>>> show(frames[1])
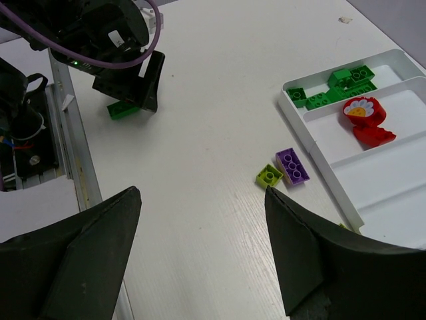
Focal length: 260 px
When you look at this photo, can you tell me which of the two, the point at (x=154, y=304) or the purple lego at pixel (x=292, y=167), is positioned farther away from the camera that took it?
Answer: That would be the purple lego at pixel (x=292, y=167).
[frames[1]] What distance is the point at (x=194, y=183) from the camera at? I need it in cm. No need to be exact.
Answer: I'd say 45 centimeters.
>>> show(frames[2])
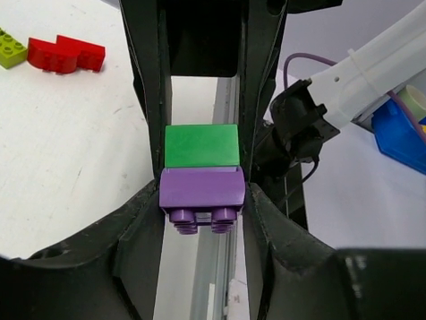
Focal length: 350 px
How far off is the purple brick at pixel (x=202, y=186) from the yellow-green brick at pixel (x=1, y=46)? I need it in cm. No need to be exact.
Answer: Looks like 41 centimeters.
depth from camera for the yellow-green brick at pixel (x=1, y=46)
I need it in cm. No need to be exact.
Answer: 42 centimeters.
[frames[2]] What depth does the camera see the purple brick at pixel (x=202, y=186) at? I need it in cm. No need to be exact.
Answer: That's 13 centimeters.
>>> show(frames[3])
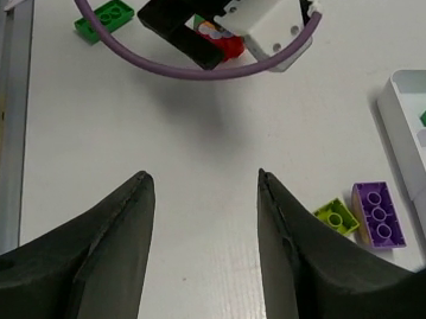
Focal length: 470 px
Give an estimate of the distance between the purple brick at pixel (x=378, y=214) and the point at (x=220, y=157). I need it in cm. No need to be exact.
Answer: Approximately 16 centimeters.
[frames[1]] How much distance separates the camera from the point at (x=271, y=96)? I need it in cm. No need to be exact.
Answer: It's roughly 53 centimeters from the lens.
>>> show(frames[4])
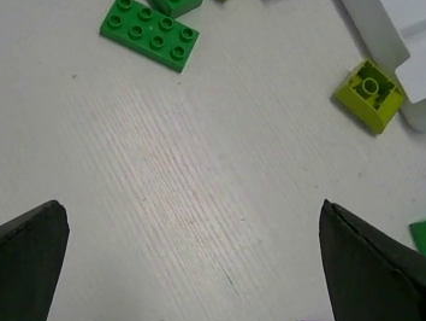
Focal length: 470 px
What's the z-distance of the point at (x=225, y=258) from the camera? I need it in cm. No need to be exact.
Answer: Its depth is about 31 centimeters.
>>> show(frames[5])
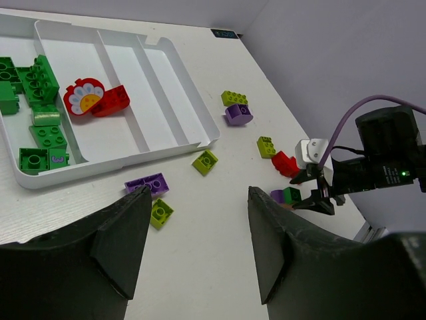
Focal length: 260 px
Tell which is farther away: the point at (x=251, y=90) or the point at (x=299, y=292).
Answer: The point at (x=251, y=90) is the farther one.
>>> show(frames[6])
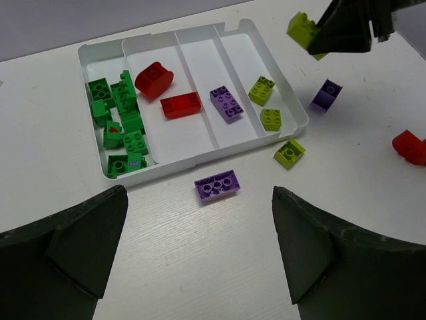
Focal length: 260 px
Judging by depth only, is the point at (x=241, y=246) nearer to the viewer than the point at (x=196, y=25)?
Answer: Yes
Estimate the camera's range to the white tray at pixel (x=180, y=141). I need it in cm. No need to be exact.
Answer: It's about 44 centimeters away.
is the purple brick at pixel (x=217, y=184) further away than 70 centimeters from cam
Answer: No
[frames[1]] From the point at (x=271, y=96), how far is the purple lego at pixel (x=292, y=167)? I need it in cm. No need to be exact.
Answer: 17 centimeters or so.
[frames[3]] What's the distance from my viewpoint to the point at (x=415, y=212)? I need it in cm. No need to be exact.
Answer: The camera is 45 centimeters from the point at (x=415, y=212).
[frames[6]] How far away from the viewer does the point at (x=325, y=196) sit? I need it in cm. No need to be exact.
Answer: Estimated at 42 centimeters.
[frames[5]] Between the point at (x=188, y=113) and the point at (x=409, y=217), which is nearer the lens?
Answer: That would be the point at (x=188, y=113).
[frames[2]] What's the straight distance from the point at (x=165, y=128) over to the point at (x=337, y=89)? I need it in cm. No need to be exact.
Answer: Around 32 centimeters, point to point.
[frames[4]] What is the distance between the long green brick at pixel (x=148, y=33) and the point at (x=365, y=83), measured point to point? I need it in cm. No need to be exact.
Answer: Approximately 17 centimeters.
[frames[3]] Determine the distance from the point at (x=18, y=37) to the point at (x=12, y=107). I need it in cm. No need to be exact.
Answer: Just about 10 centimeters.
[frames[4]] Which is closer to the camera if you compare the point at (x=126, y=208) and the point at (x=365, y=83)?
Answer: The point at (x=126, y=208), I think.
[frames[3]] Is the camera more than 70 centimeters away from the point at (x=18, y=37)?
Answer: No
